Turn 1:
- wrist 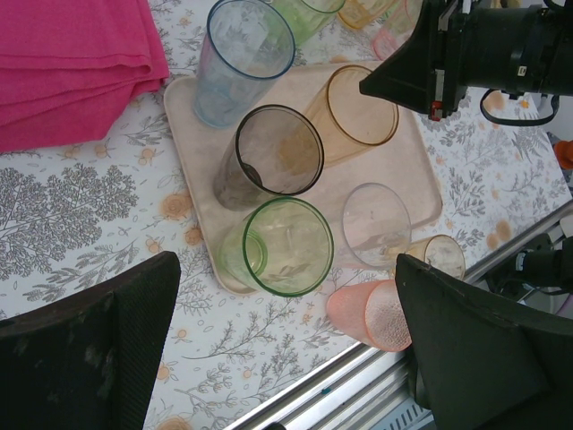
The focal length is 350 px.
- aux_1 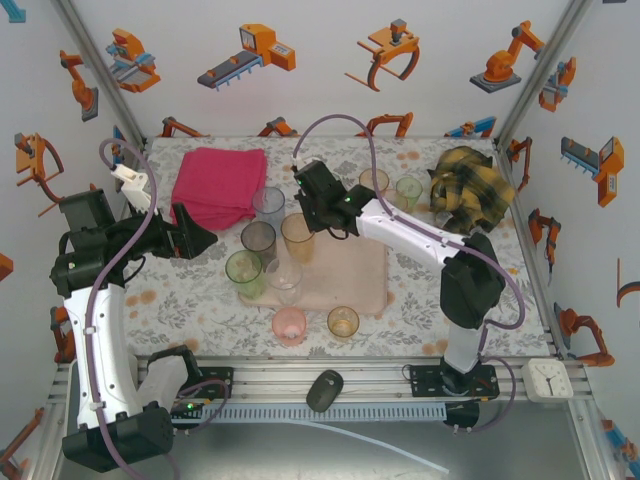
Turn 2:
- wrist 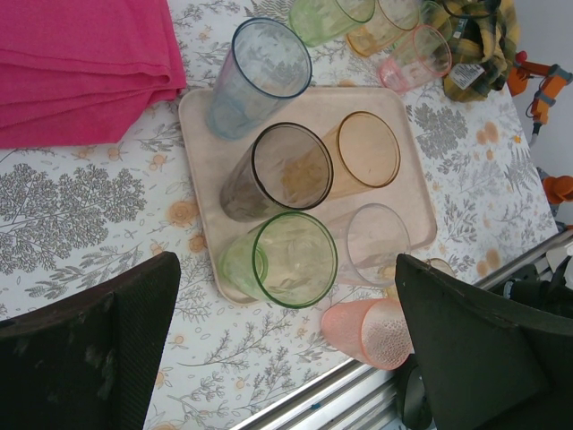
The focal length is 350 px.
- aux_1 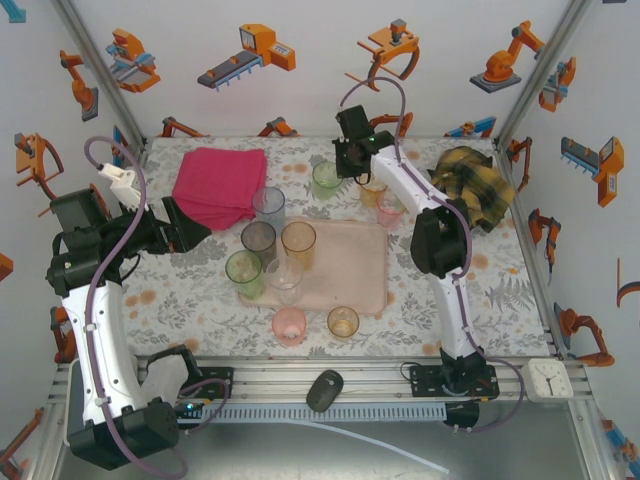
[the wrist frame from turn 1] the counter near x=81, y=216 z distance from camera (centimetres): 35.8
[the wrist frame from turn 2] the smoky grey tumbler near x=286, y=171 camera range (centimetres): 39.6
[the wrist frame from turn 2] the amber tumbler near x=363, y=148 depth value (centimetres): 36.5
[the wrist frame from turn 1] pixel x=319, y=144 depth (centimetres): 32.0
